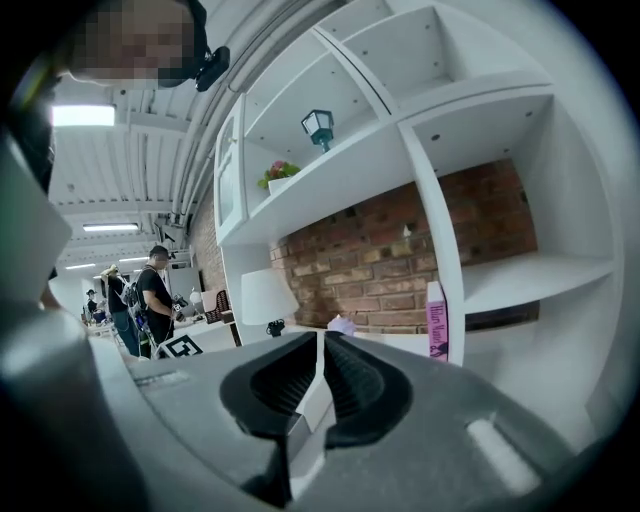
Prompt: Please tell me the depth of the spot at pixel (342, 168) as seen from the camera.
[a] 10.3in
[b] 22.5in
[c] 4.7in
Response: a

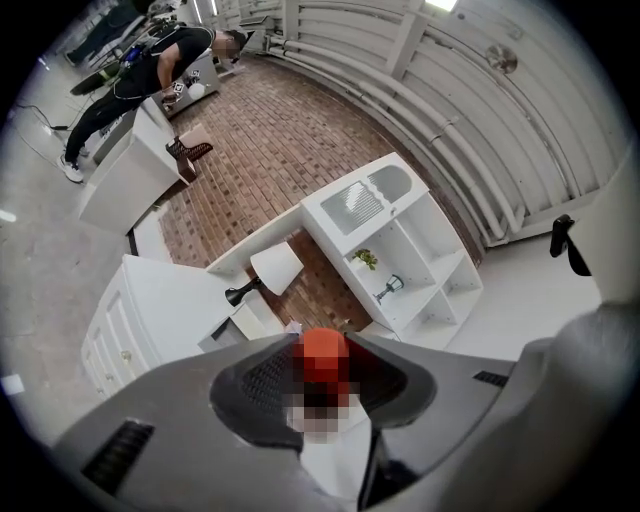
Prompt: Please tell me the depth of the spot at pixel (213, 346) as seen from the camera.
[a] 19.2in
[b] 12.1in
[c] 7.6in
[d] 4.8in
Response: b

